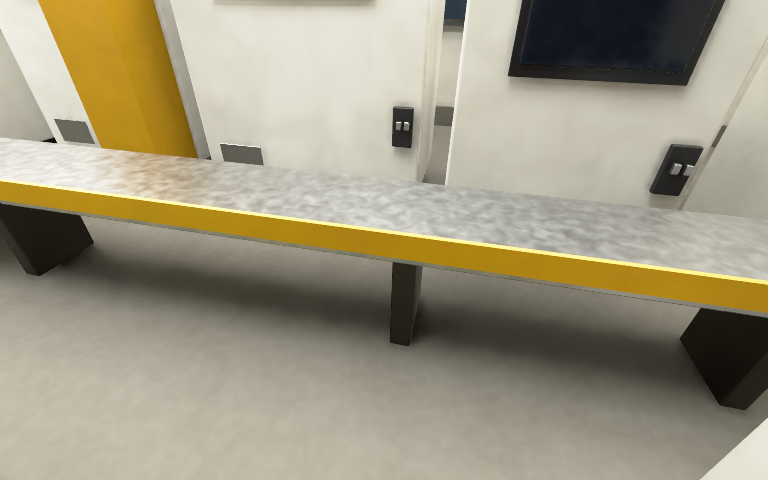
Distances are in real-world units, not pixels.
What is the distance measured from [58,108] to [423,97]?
3154mm

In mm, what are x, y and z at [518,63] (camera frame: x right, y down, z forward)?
(613, -804, 1616)

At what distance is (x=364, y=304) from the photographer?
194.0 cm

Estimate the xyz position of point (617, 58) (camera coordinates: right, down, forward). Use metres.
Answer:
(1.000, -0.777, 1.518)

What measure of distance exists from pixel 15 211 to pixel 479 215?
2.439 meters

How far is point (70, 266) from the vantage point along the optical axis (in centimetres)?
217.3

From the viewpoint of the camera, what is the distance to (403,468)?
1.255 m

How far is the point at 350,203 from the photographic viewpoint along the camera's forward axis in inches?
60.35

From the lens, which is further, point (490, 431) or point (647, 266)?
point (490, 431)

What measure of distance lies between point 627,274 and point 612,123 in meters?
0.948

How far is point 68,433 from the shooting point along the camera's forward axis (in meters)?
1.336

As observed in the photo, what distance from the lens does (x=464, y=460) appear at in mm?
1281

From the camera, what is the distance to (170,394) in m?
1.476

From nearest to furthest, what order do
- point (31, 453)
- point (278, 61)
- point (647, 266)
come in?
1. point (647, 266)
2. point (31, 453)
3. point (278, 61)

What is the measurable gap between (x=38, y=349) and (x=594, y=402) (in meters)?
2.502

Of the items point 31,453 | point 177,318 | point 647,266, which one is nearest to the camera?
point 647,266

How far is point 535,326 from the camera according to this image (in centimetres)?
182.7

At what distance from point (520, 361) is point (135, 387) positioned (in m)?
1.692

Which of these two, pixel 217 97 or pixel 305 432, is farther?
pixel 217 97

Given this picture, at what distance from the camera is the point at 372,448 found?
4.298 ft

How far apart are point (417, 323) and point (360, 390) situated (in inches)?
18.59

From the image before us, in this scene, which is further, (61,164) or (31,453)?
(61,164)

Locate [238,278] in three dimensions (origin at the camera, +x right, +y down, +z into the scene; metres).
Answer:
(-0.864, 0.229, 2.105)
